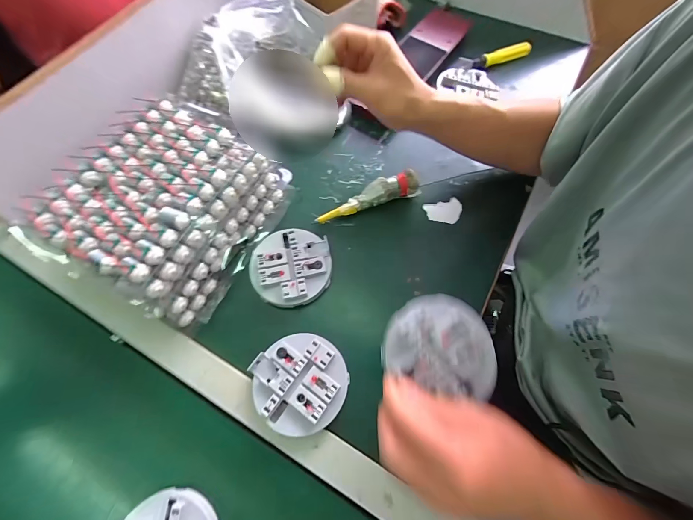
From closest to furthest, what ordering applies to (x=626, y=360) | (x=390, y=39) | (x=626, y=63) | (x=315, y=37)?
(x=626, y=360) < (x=626, y=63) < (x=390, y=39) < (x=315, y=37)

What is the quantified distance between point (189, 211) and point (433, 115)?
29.9 cm

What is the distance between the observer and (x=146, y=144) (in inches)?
14.50

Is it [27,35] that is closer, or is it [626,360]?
[626,360]

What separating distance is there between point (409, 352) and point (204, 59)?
0.527 m

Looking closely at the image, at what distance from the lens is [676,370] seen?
0.595ft

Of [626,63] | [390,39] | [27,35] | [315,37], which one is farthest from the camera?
[27,35]

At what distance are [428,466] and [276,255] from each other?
0.903 ft

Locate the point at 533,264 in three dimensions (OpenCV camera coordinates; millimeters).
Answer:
(248, 6, 390)

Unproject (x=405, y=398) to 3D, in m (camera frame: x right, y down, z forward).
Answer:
(0.049, 0.115, 0.245)

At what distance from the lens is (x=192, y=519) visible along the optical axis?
0.956 ft

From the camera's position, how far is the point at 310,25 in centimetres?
46.3

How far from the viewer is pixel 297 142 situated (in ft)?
1.536

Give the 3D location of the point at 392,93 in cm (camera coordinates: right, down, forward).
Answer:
(5.0, -18.1, 32.1)

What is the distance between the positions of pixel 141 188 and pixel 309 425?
0.325 metres

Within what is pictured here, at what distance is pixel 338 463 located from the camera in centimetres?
30.7

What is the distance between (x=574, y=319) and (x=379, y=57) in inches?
12.75

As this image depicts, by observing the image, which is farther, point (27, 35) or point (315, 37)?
point (27, 35)

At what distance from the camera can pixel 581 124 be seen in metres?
0.304

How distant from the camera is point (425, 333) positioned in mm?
272

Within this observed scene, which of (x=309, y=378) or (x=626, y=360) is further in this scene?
(x=309, y=378)

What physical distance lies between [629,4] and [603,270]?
125.7 cm

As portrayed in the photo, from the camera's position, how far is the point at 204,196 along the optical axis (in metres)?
0.340
